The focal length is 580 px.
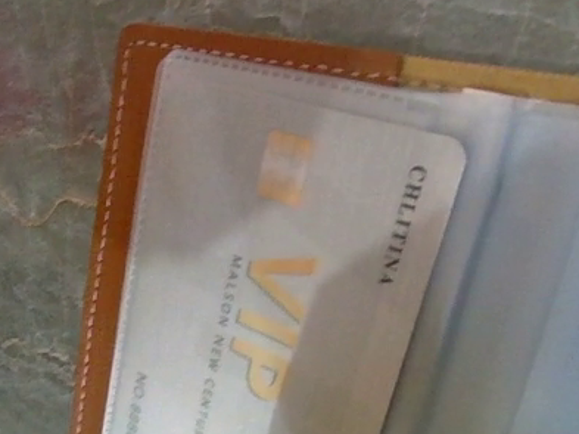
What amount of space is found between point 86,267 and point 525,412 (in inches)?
3.94

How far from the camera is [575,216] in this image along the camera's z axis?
0.073 metres

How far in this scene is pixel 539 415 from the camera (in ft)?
0.248

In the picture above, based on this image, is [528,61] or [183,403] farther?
[183,403]

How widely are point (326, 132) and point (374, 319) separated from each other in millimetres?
30

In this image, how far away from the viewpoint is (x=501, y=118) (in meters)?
0.078

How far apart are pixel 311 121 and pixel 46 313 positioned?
9.3cm

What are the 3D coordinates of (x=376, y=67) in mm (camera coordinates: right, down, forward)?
(13, -22, 90)

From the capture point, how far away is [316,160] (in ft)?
0.300

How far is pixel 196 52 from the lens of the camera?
0.105 m

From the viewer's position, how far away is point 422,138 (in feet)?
0.274

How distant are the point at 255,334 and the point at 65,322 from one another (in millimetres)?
65

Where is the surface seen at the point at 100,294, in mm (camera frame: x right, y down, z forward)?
(-41, 17, 121)

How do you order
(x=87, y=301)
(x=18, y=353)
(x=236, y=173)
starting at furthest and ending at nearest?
(x=18, y=353) → (x=87, y=301) → (x=236, y=173)

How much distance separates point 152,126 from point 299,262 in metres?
0.040

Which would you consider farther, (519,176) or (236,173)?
(236,173)

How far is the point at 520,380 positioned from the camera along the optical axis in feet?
0.252

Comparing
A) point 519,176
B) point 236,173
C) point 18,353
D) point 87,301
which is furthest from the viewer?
point 18,353

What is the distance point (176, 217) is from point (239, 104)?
0.025m

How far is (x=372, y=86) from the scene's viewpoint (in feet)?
0.291

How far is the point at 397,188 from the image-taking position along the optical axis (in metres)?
0.085

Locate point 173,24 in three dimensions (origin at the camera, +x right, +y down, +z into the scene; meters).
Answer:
(-0.023, -0.038, 0.117)

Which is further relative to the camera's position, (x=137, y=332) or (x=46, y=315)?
(x=46, y=315)
